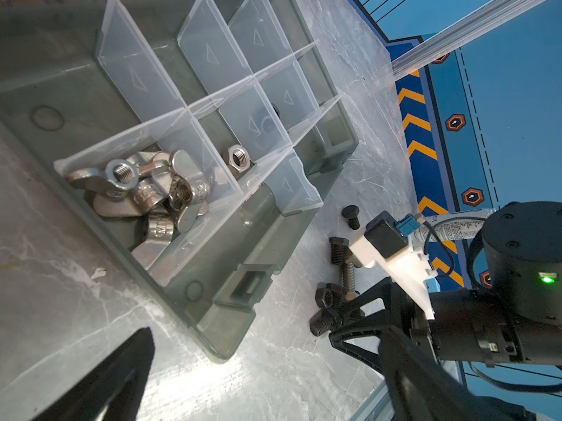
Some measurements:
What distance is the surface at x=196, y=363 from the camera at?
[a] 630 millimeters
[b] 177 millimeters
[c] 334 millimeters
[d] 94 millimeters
[b]

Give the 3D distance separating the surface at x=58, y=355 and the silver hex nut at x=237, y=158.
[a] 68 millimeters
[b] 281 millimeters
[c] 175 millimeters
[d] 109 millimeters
[c]

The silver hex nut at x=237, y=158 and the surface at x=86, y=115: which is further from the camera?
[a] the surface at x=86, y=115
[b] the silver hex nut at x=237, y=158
[b]

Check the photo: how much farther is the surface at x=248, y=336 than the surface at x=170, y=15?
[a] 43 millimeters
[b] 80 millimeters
[a]

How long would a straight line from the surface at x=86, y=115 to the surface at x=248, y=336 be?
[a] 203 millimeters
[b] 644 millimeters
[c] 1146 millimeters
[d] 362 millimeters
[a]

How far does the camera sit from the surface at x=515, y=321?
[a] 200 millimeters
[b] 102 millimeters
[a]

